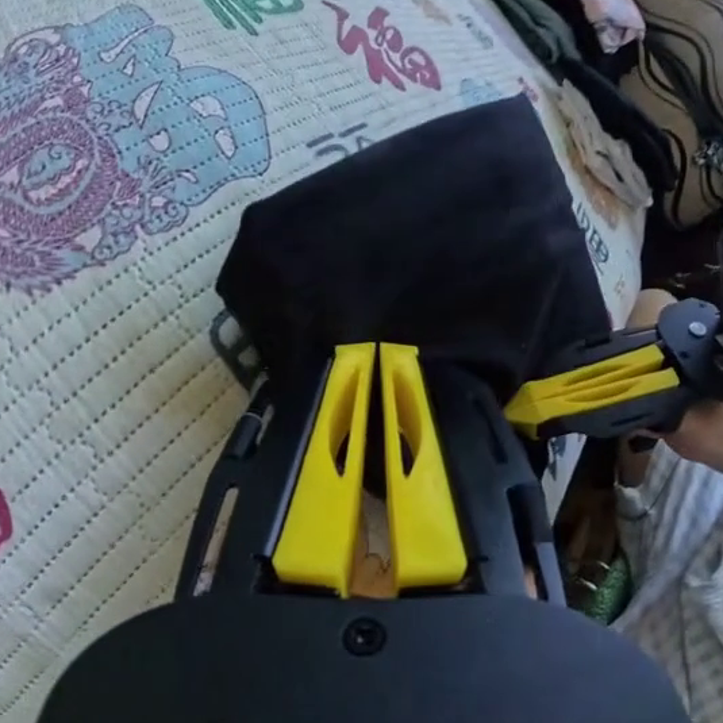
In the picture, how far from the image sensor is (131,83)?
134 millimetres

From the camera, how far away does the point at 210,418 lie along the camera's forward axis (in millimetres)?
140

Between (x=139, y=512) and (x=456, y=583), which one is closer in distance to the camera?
(x=456, y=583)

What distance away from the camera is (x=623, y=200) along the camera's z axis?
0.52m

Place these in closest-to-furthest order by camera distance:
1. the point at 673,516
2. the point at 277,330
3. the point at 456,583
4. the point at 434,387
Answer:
1. the point at 456,583
2. the point at 434,387
3. the point at 277,330
4. the point at 673,516

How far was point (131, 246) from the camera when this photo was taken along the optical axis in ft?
0.43

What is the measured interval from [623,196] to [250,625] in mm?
719

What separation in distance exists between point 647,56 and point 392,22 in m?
0.79

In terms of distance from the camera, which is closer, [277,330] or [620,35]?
[277,330]

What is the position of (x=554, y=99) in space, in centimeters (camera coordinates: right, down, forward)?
(29.1, -39.3, 44.1)

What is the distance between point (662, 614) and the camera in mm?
241

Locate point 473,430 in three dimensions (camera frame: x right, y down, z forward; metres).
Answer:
(0.027, 0.017, 0.089)

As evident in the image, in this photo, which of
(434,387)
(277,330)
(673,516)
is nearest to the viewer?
(434,387)

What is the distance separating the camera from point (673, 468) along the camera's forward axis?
329 millimetres

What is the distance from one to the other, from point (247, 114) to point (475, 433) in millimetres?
187

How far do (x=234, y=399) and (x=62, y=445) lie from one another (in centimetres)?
6.8

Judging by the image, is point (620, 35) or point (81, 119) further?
point (620, 35)

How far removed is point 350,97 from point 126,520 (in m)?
0.26

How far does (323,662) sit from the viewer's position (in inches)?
1.75

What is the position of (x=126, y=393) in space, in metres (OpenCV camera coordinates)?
(-0.086, 0.013, 0.124)

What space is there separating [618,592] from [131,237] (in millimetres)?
501

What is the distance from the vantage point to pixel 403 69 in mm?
243

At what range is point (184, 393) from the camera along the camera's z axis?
13.6 cm
